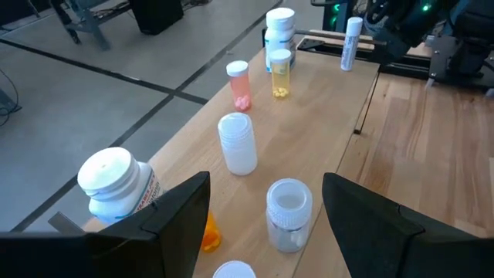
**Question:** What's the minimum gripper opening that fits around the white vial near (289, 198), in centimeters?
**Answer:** 2.9cm.

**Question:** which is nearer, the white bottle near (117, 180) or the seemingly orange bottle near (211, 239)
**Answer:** The white bottle.

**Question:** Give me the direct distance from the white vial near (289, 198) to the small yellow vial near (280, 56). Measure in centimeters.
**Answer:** 20.4cm.

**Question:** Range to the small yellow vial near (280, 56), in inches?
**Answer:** 12.3in.

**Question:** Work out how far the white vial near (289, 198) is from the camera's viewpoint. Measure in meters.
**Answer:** 0.170m.

